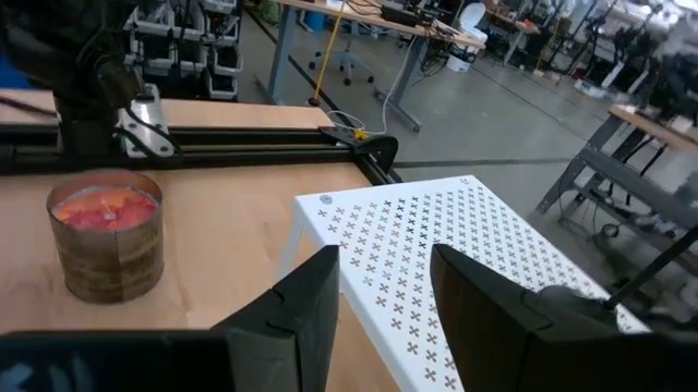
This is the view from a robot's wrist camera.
In real life, the candle jar is about 10.9 cm long.
